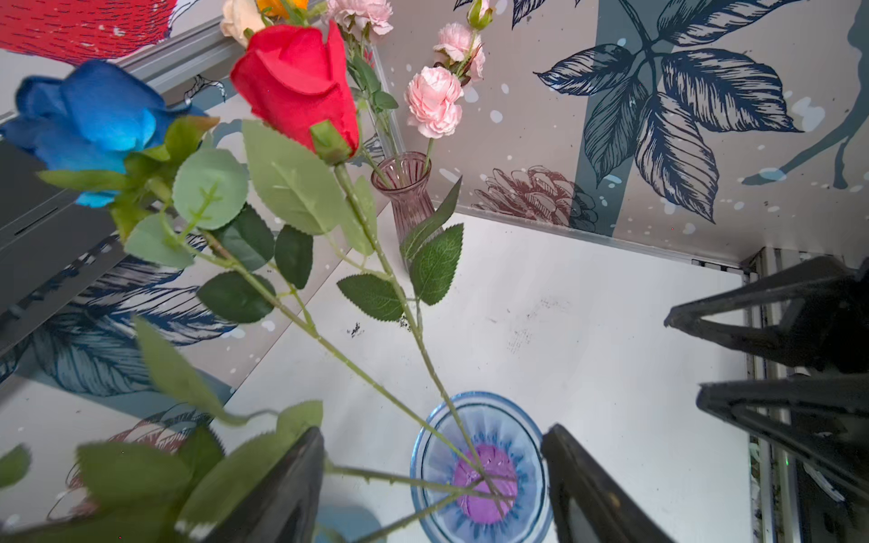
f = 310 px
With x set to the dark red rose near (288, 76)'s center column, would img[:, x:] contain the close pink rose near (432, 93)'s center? yes
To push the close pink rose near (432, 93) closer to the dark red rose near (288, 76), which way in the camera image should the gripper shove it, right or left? left
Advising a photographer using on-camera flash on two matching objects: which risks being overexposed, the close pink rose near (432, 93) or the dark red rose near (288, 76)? the dark red rose
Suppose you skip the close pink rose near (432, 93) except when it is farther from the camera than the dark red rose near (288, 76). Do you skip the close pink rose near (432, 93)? no
